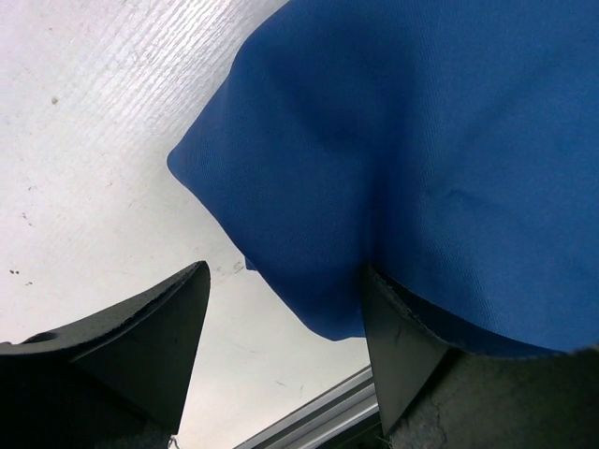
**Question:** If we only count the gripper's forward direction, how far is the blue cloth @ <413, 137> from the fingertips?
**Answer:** 0.032 m.

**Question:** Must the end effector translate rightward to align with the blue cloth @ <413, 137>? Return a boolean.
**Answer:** True

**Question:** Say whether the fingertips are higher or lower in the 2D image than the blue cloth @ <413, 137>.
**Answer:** Lower.

